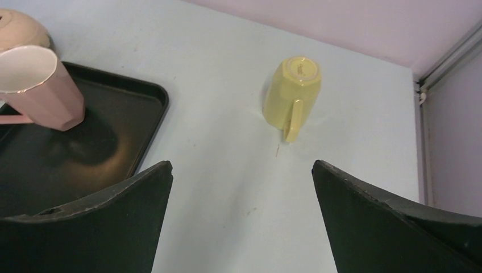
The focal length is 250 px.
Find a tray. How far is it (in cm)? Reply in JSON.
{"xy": [59, 165], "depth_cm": 36.6}
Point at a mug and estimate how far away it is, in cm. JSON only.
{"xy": [39, 90], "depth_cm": 30.6}
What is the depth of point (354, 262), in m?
0.096
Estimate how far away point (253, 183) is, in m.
0.382
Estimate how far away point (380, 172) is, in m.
0.411
